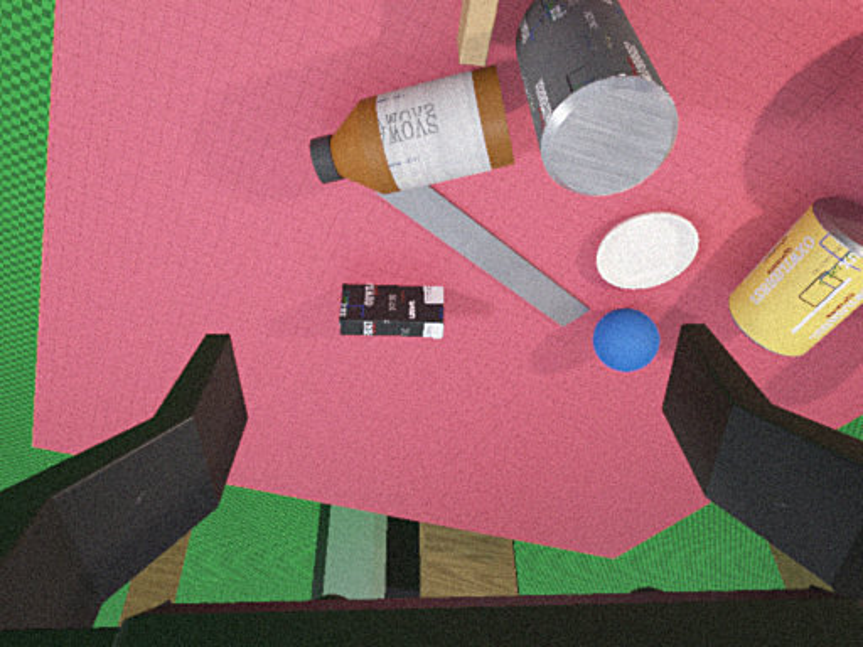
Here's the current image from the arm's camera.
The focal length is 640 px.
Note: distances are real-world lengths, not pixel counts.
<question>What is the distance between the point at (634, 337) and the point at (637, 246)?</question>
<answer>Roughly 7.7 cm</answer>
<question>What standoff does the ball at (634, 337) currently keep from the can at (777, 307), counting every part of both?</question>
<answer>Roughly 5.8 cm</answer>
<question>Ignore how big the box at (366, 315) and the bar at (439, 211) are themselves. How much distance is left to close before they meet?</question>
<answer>Roughly 3.9 cm</answer>
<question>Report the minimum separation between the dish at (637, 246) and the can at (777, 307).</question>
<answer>Roughly 4.9 cm</answer>
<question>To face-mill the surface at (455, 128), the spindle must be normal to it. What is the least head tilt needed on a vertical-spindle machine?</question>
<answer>Roughly 29 degrees</answer>
